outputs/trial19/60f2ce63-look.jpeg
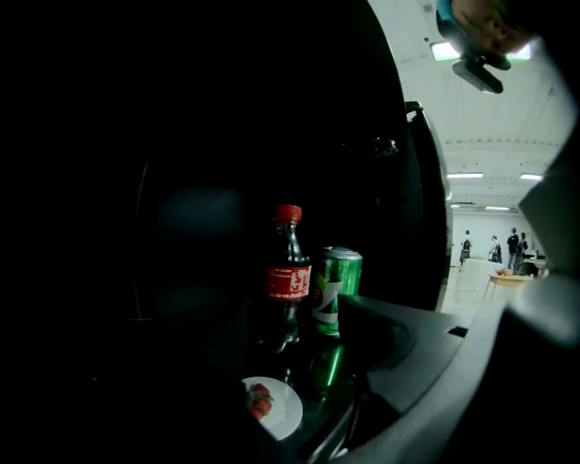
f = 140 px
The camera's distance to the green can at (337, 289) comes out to 6.0 inches.
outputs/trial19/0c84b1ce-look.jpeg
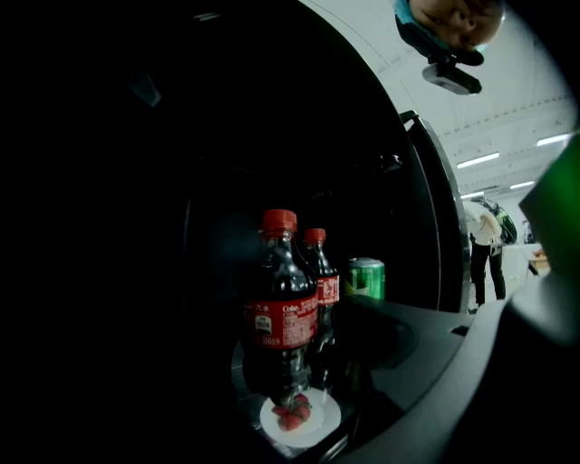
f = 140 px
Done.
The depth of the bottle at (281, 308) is 3.0 inches.
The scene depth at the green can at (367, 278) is 6.6 inches.
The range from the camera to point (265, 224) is 3.9 inches.
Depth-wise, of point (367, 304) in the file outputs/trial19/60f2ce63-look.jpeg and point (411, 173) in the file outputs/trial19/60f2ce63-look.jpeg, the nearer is point (367, 304) in the file outputs/trial19/60f2ce63-look.jpeg.
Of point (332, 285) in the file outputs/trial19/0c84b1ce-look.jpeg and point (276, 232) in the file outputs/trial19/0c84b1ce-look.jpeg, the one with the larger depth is point (332, 285) in the file outputs/trial19/0c84b1ce-look.jpeg.
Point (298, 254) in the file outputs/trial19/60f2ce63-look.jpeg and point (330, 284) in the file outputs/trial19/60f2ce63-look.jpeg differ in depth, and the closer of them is point (298, 254) in the file outputs/trial19/60f2ce63-look.jpeg.
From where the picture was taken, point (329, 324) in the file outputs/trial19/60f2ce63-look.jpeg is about 5.8 inches away.
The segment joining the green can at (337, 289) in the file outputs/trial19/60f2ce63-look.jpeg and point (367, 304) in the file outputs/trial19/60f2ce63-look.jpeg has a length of 3.7 inches.
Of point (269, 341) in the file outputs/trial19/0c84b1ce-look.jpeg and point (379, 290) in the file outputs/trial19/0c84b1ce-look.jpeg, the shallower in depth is point (269, 341) in the file outputs/trial19/0c84b1ce-look.jpeg.
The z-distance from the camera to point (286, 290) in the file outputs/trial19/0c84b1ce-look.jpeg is 3.1 inches.
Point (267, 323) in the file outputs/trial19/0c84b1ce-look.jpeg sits 2.9 inches from the camera.
